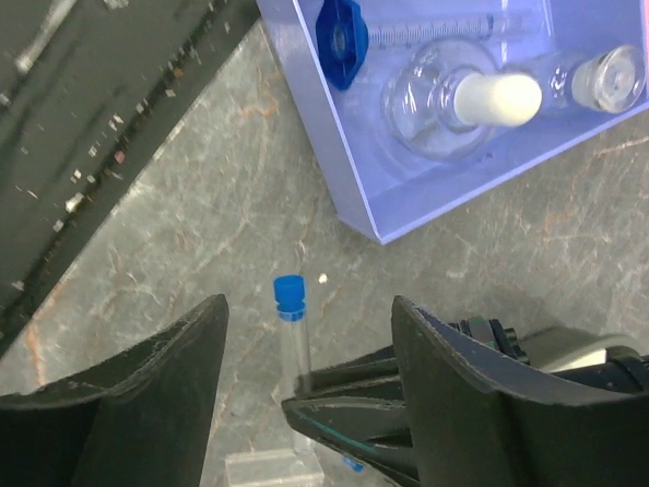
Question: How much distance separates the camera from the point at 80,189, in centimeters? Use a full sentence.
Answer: The estimated depth of the point at 80,189 from the camera is 26.2 cm.

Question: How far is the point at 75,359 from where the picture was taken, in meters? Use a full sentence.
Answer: The z-distance from the camera to the point at 75,359 is 0.288 m.

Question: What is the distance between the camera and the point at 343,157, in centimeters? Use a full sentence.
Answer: Looking through the camera, the point at 343,157 is about 24.9 cm away.

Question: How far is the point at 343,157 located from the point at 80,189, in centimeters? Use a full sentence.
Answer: The straight-line distance between the point at 343,157 and the point at 80,189 is 16.5 cm.

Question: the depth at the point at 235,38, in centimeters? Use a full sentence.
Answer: The distance from the camera to the point at 235,38 is 27.3 cm.

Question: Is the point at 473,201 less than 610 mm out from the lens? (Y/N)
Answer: Y

